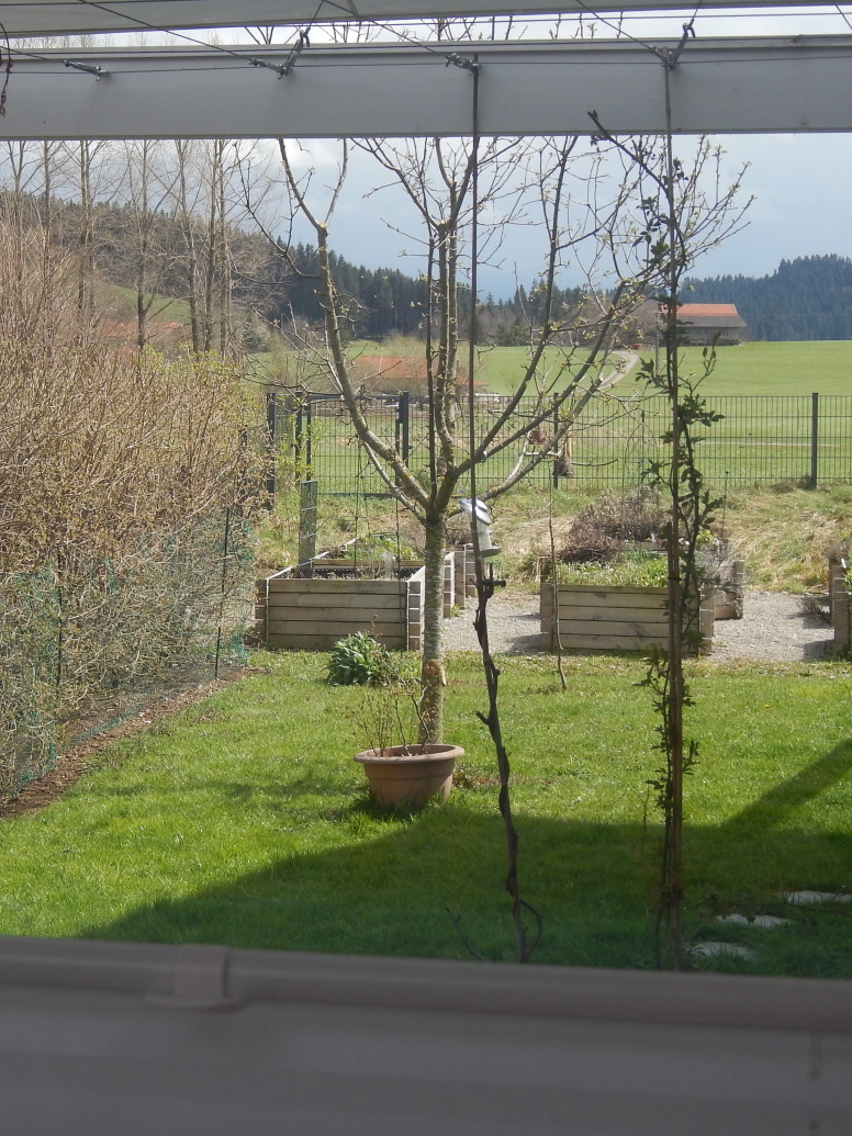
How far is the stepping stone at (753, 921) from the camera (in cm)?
1056.7
